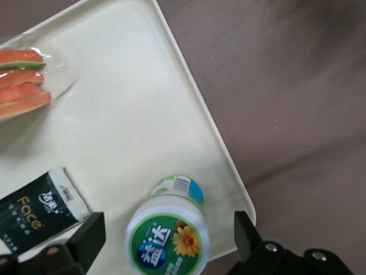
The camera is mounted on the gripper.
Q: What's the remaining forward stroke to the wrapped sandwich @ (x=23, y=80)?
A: 4.7cm.
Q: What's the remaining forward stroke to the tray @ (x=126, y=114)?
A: 6.5cm.
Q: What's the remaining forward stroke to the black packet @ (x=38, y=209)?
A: 3.6cm.
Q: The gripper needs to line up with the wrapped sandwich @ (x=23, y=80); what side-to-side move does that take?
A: Left: 13.2cm.
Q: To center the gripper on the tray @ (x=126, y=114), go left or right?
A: Left.
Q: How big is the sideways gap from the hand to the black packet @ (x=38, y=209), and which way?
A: Left: 12.1cm.
